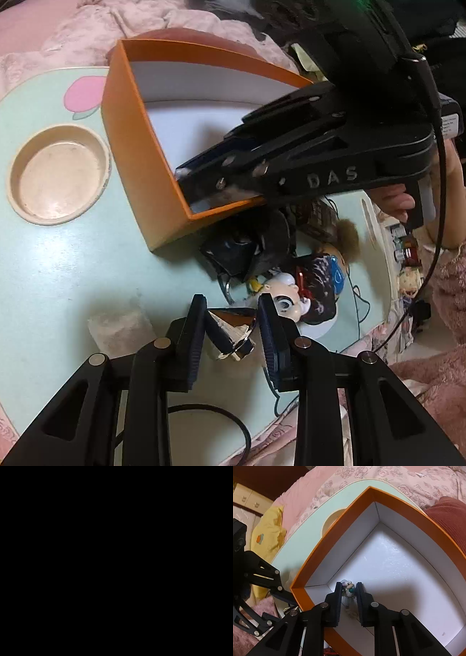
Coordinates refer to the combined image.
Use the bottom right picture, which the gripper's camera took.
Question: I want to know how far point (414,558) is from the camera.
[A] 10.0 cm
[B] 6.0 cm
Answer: A

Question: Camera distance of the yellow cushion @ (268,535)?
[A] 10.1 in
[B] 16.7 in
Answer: B

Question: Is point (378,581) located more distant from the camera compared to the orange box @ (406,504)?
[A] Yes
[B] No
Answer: A

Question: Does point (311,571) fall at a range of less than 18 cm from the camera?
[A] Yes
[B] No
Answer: A

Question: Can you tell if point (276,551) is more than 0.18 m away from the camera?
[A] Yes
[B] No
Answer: A

